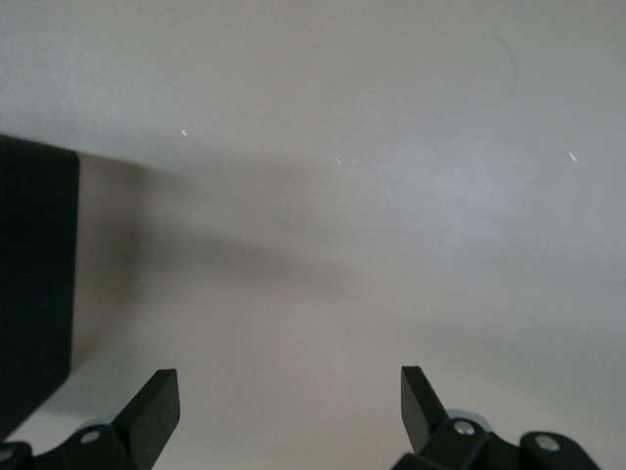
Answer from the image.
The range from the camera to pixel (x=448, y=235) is 13.0 in.
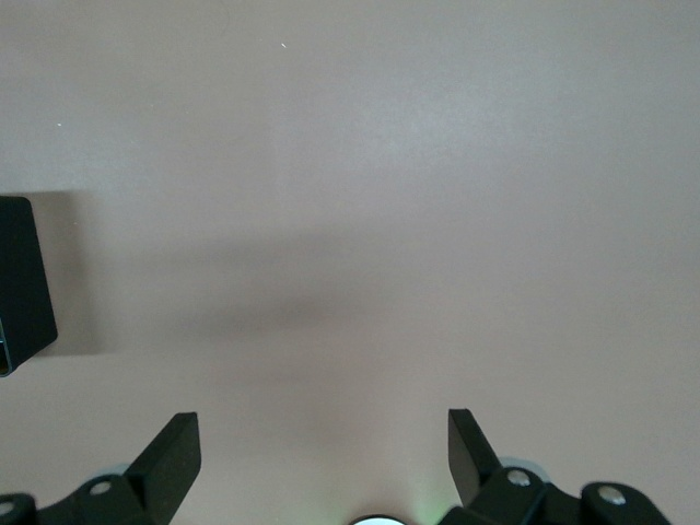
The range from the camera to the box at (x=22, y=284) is 22.9 in.
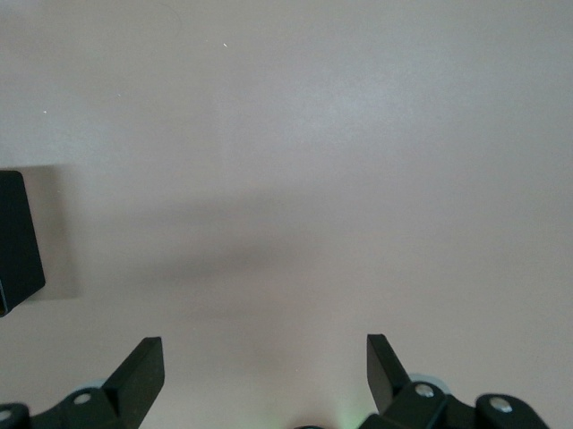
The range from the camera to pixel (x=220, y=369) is 27.2 in.
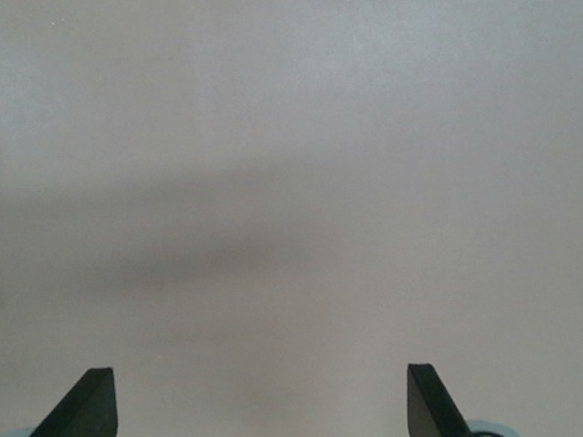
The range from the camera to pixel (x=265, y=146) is 24.1 in.
